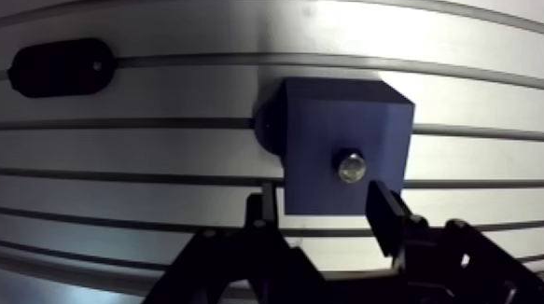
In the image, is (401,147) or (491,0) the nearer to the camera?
(401,147)

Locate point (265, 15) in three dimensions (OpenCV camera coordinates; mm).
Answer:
(-4, -97, 242)

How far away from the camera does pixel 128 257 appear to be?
32.9 cm

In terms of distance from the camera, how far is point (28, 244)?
13.02 inches

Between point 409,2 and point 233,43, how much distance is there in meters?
0.137

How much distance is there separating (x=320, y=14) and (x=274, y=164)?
0.122 metres

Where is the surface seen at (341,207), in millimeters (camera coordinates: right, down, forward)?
(43, 34, 217)

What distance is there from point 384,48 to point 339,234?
0.546 feet

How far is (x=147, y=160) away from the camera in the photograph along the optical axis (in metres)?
0.288

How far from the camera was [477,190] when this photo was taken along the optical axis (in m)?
0.293

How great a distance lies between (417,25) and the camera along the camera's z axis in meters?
0.241

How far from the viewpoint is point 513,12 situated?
23.0 centimetres

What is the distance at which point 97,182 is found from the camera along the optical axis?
11.71 inches

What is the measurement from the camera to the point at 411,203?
0.979 feet

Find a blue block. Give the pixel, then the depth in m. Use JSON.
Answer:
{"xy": [319, 134], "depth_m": 0.202}

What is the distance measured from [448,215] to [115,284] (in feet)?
1.126

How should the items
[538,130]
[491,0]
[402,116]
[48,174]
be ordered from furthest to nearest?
[48,174] > [538,130] > [491,0] > [402,116]

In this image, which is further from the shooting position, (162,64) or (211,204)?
(211,204)

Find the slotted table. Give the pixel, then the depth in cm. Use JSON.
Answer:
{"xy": [146, 167], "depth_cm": 29.0}
